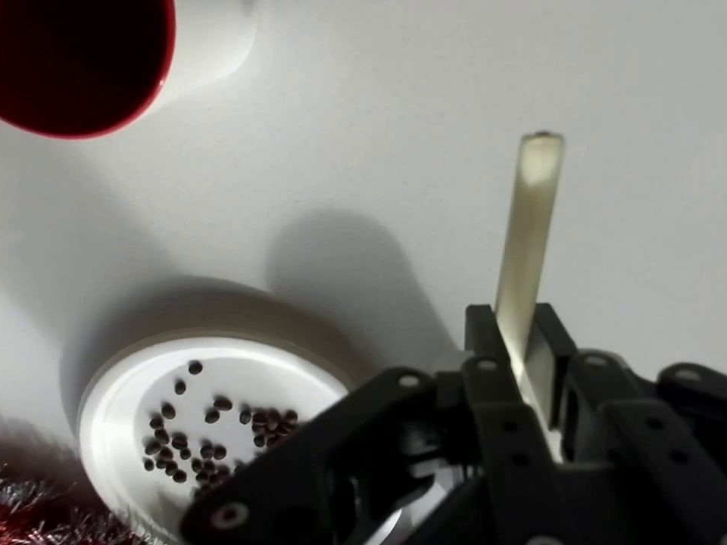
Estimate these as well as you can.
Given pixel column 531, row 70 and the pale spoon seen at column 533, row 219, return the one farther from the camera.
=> Pixel column 531, row 70
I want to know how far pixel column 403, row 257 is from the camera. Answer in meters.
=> Approx. 0.322 m
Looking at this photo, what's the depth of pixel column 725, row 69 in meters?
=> Approx. 0.254 m
